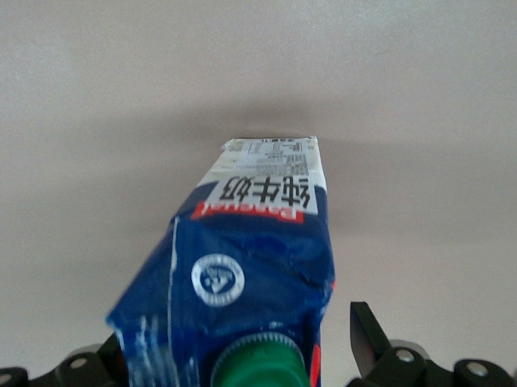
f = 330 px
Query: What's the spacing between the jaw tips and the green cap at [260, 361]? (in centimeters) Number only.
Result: 6.7
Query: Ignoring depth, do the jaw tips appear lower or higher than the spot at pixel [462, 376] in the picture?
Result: higher
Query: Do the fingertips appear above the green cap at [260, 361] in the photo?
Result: yes
